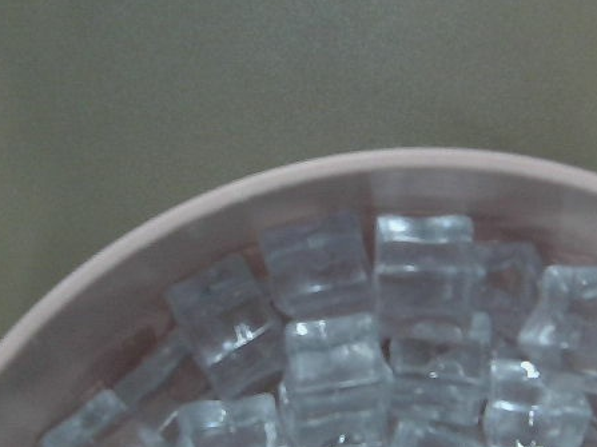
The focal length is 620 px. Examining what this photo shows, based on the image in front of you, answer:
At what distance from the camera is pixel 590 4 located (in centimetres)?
20.6

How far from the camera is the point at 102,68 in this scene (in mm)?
214

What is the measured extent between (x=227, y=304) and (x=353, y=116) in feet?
0.299

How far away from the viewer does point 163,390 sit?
16.3 cm

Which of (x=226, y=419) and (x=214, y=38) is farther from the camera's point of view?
(x=214, y=38)

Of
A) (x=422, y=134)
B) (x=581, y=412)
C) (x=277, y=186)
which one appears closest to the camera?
(x=277, y=186)

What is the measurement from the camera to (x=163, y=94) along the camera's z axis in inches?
8.36

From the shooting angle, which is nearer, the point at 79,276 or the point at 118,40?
the point at 79,276

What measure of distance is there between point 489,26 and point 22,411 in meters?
0.179

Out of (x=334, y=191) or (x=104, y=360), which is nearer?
(x=334, y=191)

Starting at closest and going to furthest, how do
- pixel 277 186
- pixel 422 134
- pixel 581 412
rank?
pixel 277 186
pixel 581 412
pixel 422 134

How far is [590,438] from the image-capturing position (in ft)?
0.485

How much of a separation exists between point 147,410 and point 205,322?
0.031m

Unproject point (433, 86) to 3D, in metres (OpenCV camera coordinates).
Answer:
(0.045, -0.046, 0.208)

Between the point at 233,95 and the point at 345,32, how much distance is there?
0.043 meters

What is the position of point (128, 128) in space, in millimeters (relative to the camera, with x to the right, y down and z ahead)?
(-57, -32, 213)

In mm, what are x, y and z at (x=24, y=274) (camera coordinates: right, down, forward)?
(-92, 17, 213)

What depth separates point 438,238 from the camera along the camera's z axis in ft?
0.444

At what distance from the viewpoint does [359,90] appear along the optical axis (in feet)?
0.685

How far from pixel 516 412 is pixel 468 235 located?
0.151ft

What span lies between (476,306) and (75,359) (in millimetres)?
90

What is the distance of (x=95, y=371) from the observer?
0.148 m

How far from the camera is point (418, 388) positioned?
5.61 inches
